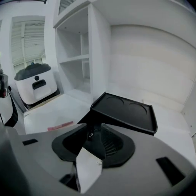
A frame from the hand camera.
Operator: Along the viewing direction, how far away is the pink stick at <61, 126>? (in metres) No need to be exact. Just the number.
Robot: 0.21
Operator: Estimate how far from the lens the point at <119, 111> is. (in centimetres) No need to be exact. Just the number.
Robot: 21
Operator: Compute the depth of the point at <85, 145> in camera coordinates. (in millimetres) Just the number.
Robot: 161
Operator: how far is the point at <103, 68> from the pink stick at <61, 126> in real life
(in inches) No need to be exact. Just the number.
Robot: 14
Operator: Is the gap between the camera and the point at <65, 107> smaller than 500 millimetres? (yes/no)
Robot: yes
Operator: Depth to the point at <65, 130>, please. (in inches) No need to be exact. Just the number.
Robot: 3
